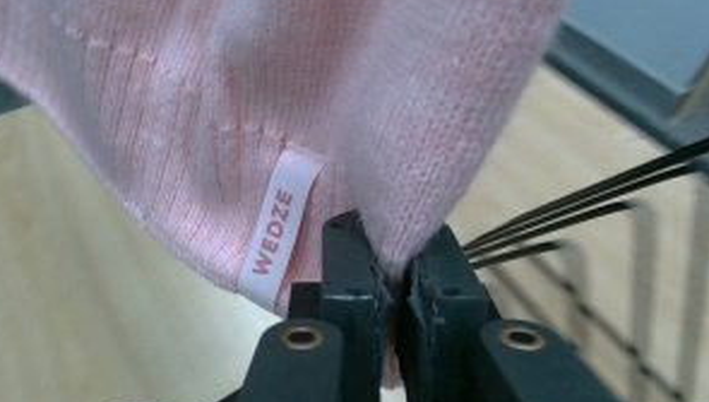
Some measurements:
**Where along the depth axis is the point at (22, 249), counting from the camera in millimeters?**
359 mm

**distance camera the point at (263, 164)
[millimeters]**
137 mm

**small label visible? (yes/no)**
yes

